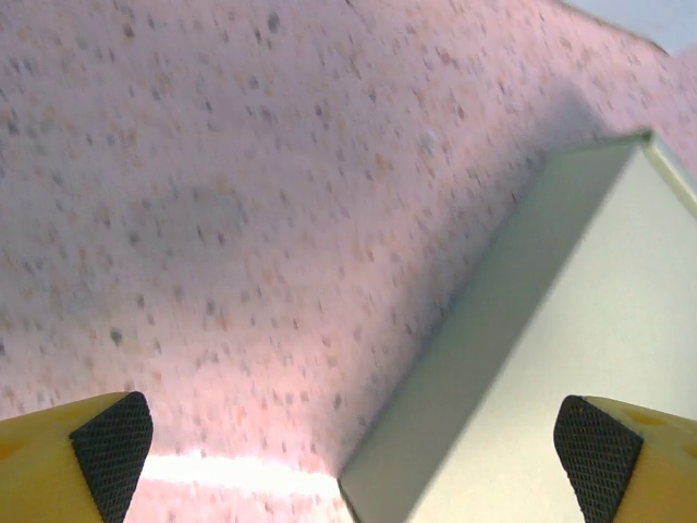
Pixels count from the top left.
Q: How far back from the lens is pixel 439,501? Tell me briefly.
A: Close to 4.6 in.
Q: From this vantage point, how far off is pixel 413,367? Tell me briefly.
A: Estimated at 6.1 in.
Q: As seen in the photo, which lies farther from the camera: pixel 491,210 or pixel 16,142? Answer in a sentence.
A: That would be pixel 491,210.
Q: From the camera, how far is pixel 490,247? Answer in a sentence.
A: It's about 6.4 in away.
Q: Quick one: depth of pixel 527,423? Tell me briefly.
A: Somewhere near 4.9 in.
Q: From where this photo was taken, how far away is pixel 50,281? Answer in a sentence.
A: The camera is 4.5 in from pixel 50,281.
